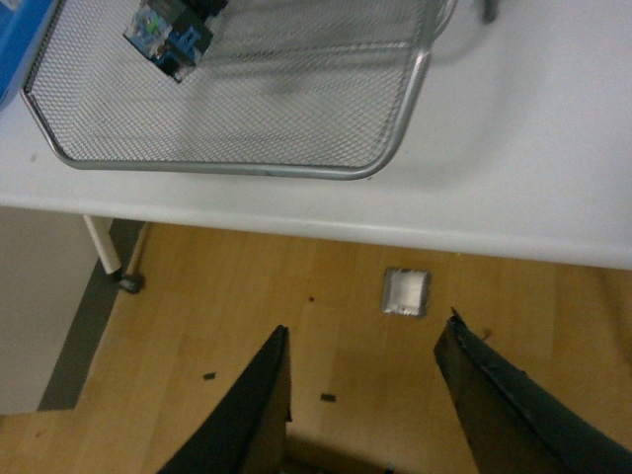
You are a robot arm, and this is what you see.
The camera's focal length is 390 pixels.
depth check: the metal floor plate vs the table leg, which is farther The table leg
width of the metal floor plate? No need to be exact. ~105mm
At what distance from the camera does the button appear? No need to be exact. ~231mm
How far does the button near [170, 29] sit from the metal floor plate near [407, 293]? No need to be exact. ~818mm
